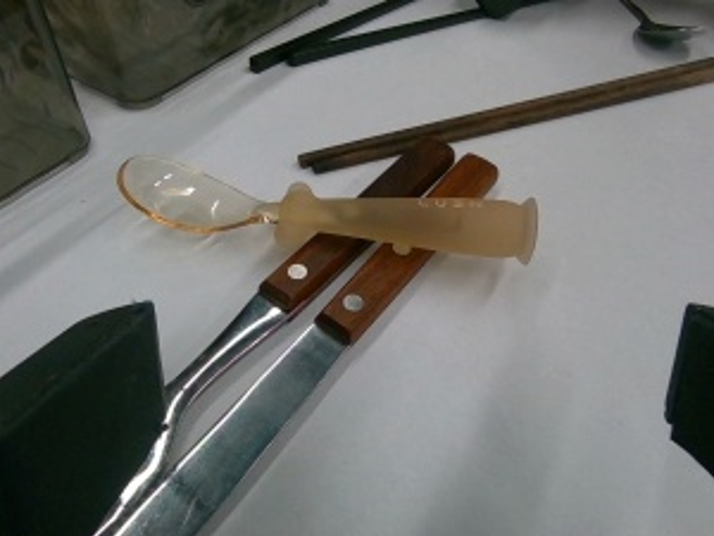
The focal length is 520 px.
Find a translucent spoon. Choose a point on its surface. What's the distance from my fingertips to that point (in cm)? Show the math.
Where the fingertips would meet: pixel (415, 315), depth ≈ 11.2 cm
Translucent spoon: pixel (474, 227), depth ≈ 15.4 cm
Ahead = object depth - fingertip depth = 15.4 - 11.2 = 4.2 cm
Right of the fingertips ≈ 2.2 cm
Down from the fingertips ≈ -2.4 cm
Straight-line distance = √(ahead² + right² + down²) = √(4.2² + 2.2² + (-2.4)²) = 5.3 cm
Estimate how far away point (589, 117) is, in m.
0.244
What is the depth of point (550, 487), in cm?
13.1
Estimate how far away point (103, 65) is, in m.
0.202
